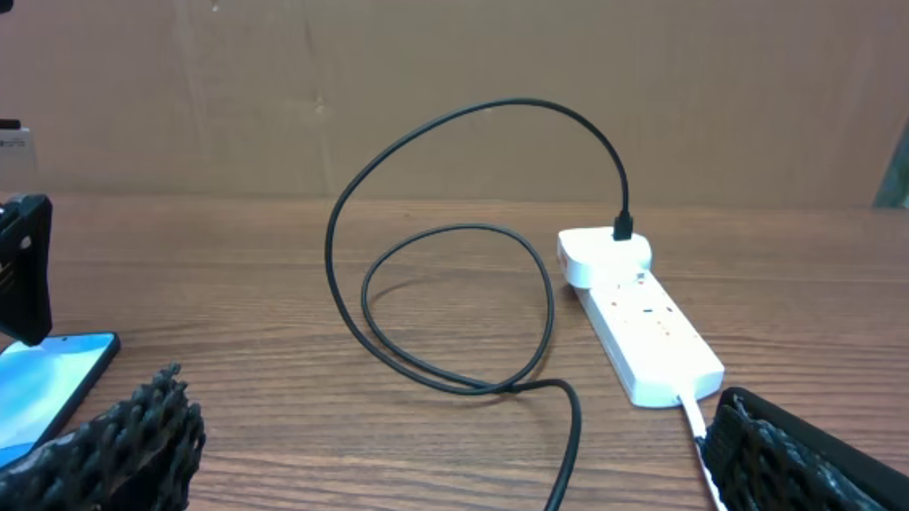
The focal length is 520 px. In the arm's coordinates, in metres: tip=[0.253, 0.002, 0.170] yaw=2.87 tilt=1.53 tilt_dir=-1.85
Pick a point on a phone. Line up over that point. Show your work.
Phone: pixel (13, 407)
Going straight down, the gripper lands: below the picture
Gap right in the picture ≈ -0.278 m
Gap up in the picture ≈ 0.166 m
Picture right, in the arm's axes = (cos(yaw), sin(yaw)) = (cos(2.87), sin(2.87)) = (-0.963, 0.268)
Picture up, in the arm's axes = (-sin(yaw), cos(yaw)) = (-0.268, -0.963)
Move = gap right × picture right + gap up × picture up = -0.278 × (-0.963, 0.268) + 0.166 × (-0.268, -0.963) = (0.223, -0.234) m
New position = tip + move = (0.253, 0.002) + (0.223, -0.234) = (0.476, -0.232) m
Distance to move = √(0.223² + (-0.234)²) = 0.323 m
Lined up before the move (within 0.02 m)? 0.323 ≥ 0.02, so no
